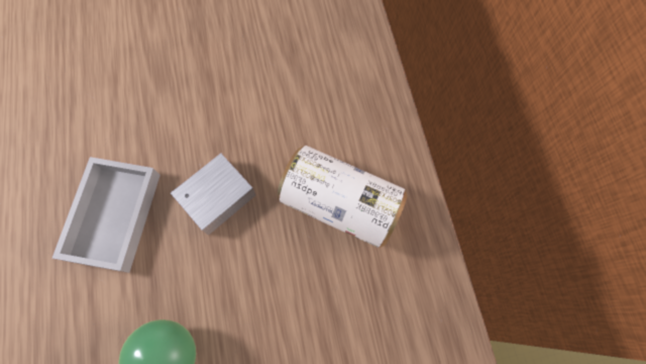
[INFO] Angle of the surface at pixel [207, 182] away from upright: 90°
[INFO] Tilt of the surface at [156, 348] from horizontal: 23°
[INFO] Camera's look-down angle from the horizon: 72°
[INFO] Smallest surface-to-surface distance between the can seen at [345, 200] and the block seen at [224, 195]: 1.1 inches
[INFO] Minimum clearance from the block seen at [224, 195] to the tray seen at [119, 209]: 1.1 inches
